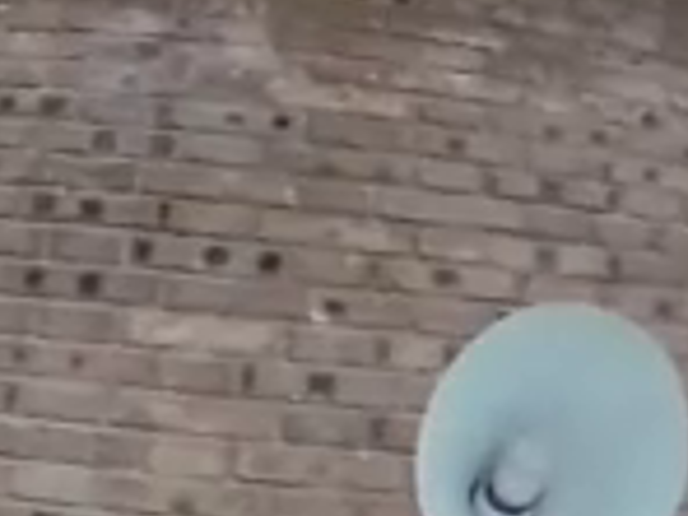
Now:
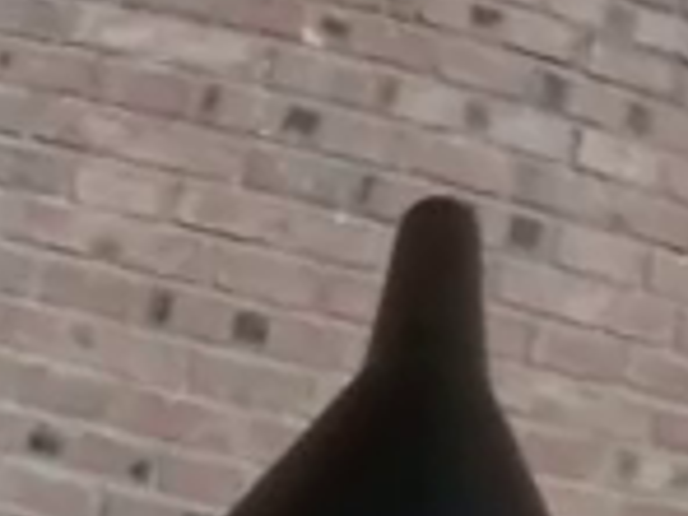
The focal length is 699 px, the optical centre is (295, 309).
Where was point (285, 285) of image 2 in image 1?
[330, 515]
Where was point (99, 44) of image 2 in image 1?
[152, 342]
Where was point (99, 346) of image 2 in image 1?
out of view
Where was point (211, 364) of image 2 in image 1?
out of view
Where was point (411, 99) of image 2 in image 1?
[401, 352]
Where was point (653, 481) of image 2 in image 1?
out of view
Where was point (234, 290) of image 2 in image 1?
out of view
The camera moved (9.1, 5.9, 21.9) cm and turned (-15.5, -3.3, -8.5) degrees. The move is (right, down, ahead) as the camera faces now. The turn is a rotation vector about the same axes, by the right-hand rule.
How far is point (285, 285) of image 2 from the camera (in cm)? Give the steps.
Same point in image 1: (330, 515)
Lens distortion: small
With the camera's turn undone = (330, 515) rotated by (15.5, 3.3, 8.5) degrees = (352, 327)
Shift in x = 352 − 285 = 67 px
Pixels from centre = 352 − 295 = 57 px
Depth = (focal length × move right − pixels from centre × move ahead) / shift = (699 × 9.1 − 57 × 21.9) / 67 = (6360.9 − 1248.3) / 67 = 5112.6 / 67 = 76.3 cm
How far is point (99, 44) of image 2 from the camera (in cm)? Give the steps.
Same point in image 1: (152, 342)
Lens distortion: too large to triangulate
Depth by eye ≈ 76.0 cm
